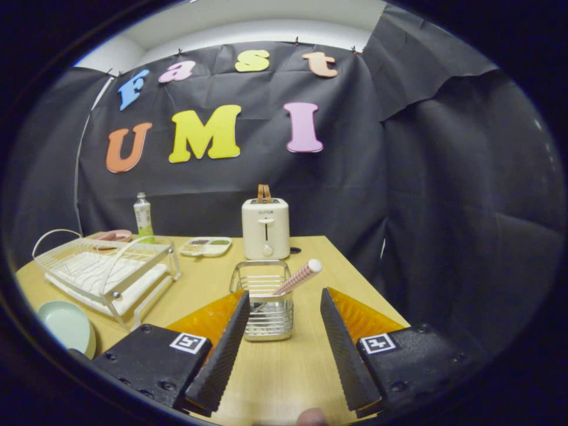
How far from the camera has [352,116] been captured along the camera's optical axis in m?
0.75

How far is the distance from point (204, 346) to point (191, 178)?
0.82 meters

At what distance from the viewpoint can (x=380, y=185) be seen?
784 millimetres

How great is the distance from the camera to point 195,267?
1.379 ft

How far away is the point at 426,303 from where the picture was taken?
48.1 centimetres

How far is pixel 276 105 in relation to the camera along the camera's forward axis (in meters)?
0.74

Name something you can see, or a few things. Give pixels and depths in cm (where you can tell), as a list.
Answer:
- dish rack (102, 271)
- basket (266, 298): 19.7 cm
- spoon (299, 276)
- plate (67, 325)
- table (271, 373)

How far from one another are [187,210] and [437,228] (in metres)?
0.99

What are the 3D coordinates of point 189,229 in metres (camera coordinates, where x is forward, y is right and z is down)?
(0.773, -0.420, 0.080)

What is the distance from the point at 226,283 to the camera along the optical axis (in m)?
0.36

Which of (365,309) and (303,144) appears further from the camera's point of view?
(303,144)

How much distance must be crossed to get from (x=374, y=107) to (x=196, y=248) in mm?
1038

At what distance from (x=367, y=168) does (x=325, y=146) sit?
0.22m

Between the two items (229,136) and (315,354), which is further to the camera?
(229,136)

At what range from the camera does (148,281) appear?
0.959ft

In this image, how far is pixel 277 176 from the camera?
31.06 inches

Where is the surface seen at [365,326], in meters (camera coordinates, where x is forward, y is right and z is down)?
(0.080, 0.045, 0.073)

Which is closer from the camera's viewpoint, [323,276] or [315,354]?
[315,354]
